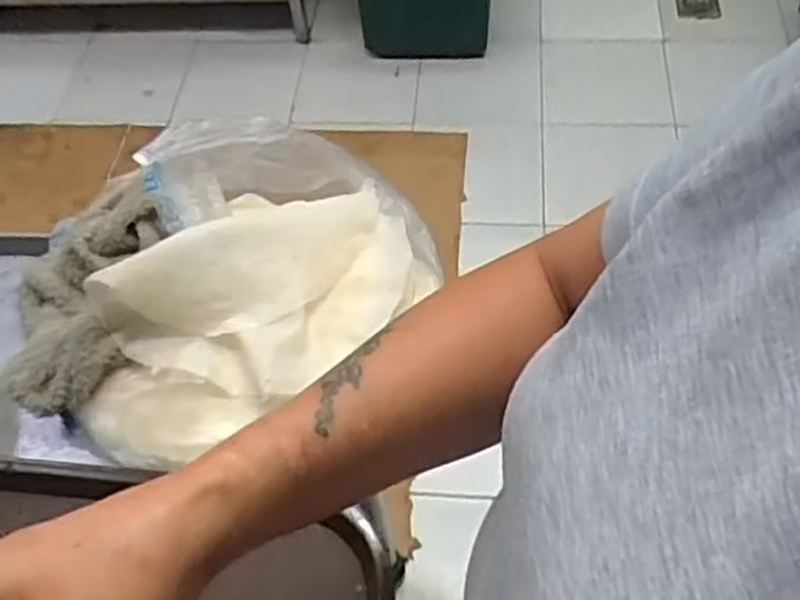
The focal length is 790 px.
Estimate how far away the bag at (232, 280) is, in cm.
55.7
